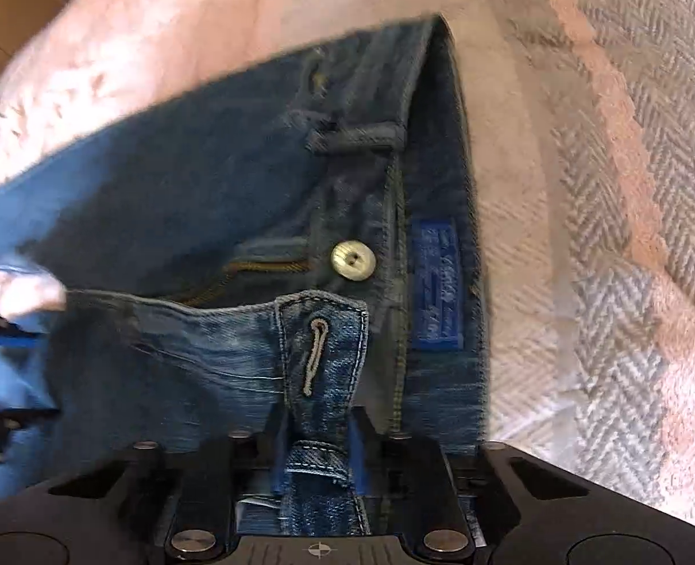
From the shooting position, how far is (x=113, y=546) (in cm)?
4.8

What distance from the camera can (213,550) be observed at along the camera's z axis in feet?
0.171

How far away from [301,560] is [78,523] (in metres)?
0.037

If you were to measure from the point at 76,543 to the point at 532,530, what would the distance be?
72 millimetres

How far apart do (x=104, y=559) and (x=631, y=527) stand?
0.084 metres

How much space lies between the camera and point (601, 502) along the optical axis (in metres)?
0.061

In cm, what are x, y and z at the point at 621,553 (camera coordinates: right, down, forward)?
(4.4, 4.0, 4.7)

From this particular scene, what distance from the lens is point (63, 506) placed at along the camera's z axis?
5.4 centimetres

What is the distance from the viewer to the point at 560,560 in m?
0.048

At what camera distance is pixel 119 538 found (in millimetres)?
50

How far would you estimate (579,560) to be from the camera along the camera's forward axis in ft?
0.155

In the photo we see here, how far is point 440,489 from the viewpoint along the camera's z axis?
0.072 meters

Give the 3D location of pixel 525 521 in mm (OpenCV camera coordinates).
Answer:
(30, 38, 59)

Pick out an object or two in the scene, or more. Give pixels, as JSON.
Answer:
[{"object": "blue label", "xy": [436, 284]}, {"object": "pink cover", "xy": [182, 26]}, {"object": "grey-and-white herringbone blanket", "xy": [665, 192]}, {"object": "pale metal button", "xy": [352, 260]}]
